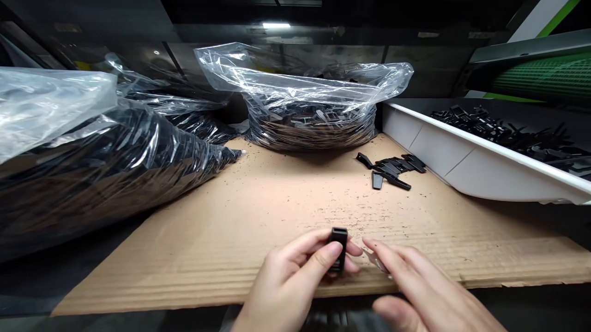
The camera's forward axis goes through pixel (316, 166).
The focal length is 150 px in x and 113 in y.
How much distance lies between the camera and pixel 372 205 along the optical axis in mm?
228

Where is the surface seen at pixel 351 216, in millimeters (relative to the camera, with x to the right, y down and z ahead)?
(51, 97, 213)

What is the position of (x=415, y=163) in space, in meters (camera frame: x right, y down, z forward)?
(0.213, -0.007, 0.314)

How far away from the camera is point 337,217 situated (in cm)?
20.9

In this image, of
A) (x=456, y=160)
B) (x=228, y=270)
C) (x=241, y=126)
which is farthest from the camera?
(x=241, y=126)

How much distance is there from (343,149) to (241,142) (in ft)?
0.932

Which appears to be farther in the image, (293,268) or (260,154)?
(260,154)

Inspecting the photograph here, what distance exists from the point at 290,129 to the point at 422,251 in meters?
0.282

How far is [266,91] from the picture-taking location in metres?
0.205

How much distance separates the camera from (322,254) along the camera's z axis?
12.4 cm

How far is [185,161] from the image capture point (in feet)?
0.696

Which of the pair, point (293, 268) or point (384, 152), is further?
point (384, 152)

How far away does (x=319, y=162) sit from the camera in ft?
1.086

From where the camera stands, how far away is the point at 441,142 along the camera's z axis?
267mm

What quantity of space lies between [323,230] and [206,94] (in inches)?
19.93

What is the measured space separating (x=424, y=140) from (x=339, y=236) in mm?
313

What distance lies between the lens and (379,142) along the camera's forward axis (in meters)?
0.412

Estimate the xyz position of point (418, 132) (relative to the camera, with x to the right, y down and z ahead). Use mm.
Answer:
(224, -97, 319)

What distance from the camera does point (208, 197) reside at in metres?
0.240

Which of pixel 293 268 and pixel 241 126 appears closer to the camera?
pixel 293 268

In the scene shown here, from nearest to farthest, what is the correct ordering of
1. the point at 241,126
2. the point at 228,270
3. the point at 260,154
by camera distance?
the point at 228,270 < the point at 260,154 < the point at 241,126

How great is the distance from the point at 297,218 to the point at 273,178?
114 mm

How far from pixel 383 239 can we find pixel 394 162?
0.671 ft
